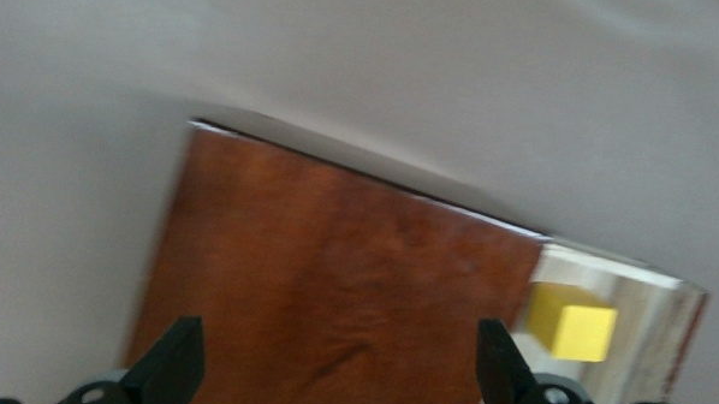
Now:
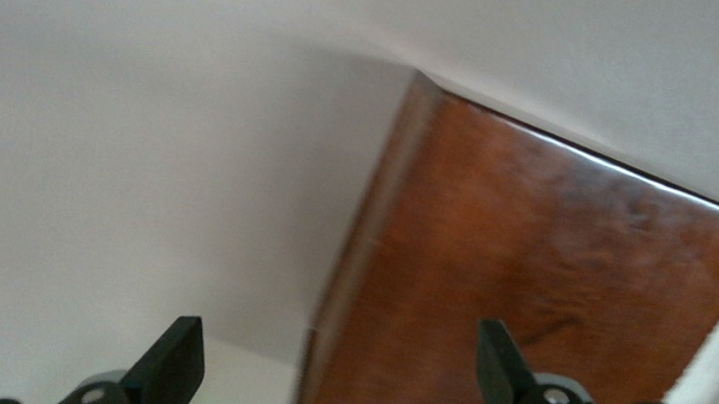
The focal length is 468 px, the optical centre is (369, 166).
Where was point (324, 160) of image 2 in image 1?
[163, 207]
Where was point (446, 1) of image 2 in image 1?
[273, 46]
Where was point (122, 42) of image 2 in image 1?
out of view
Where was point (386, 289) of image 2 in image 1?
[163, 328]
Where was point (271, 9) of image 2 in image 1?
[99, 58]
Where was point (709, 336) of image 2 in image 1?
hidden
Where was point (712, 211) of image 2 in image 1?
[479, 221]
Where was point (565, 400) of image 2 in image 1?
on the gripper
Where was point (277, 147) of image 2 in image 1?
[113, 196]
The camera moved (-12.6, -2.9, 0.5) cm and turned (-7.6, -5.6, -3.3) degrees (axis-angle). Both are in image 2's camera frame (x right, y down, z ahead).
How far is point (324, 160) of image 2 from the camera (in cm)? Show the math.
Same point in image 1: (163, 207)
Lens distortion: small
With the camera's turn undone = (163, 207) rotated by (7.6, 5.6, 3.3) degrees = (216, 134)
Disparity in x = 216 − 324 = -108 px
Pixels from centre = 216 − 369 = -153 px
Depth = (focal length × move right − pixels from centre × move ahead) ÷ disparity = (468 × (-12.6) − (-153) × 0.5) ÷ (-108) = (-5896.8 − (-76.5)) ÷ (-108) = -5820.3 ÷ (-108) = 53.9 cm
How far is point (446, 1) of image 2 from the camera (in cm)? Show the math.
Same point in image 1: (273, 46)
Lens distortion: small
With the camera's turn undone = (273, 46) rotated by (7.6, 5.6, 3.3) degrees = (326, -25)
Disparity in x = 326 − 446 = -120 px
Pixels from centre = 326 − 369 = -43 px
Depth = (focal length × move right − pixels from centre × move ahead) ÷ disparity = (468 × (-12.6) − (-43) × 0.5) ÷ (-120) = (-5896.8 − (-21.5)) ÷ (-120) = -5875.3 ÷ (-120) = 49.0 cm
